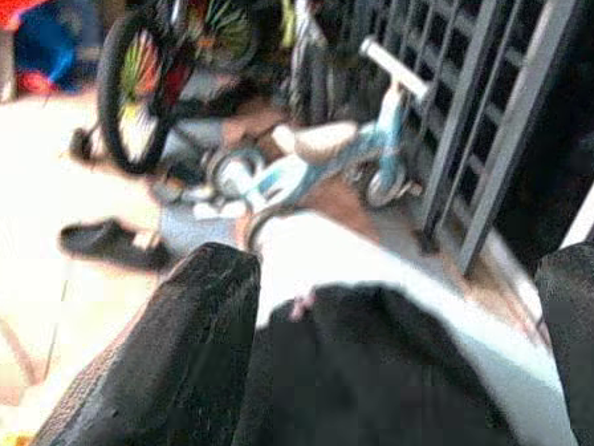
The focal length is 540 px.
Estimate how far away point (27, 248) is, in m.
1.128
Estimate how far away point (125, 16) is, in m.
1.103
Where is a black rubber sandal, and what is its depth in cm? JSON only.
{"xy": [102, 240], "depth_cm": 114.6}
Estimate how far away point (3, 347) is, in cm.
96.5
